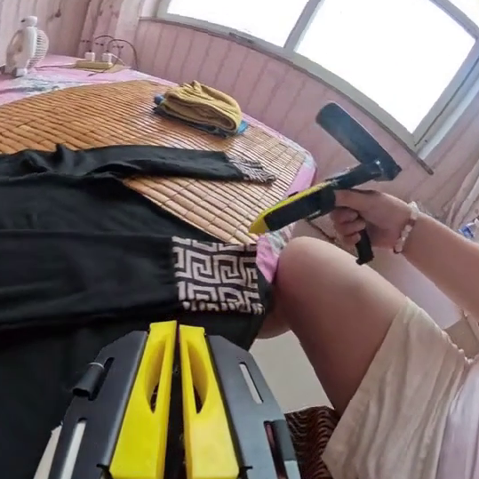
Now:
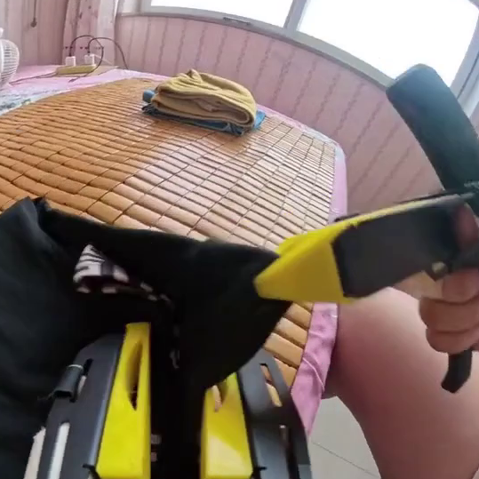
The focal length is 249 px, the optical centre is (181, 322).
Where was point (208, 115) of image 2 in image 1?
[202, 120]
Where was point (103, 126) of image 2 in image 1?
[122, 118]
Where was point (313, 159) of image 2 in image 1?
[281, 161]
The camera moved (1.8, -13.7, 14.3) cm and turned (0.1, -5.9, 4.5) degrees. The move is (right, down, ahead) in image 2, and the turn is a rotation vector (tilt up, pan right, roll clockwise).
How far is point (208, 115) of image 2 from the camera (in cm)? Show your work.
In image 1: (202, 120)
Lens distortion: too large to triangulate
Estimated depth ~ 47.0 cm
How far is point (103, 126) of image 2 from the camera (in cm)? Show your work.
In image 1: (122, 118)
Lens distortion: too large to triangulate
Estimated depth ~ 43.1 cm
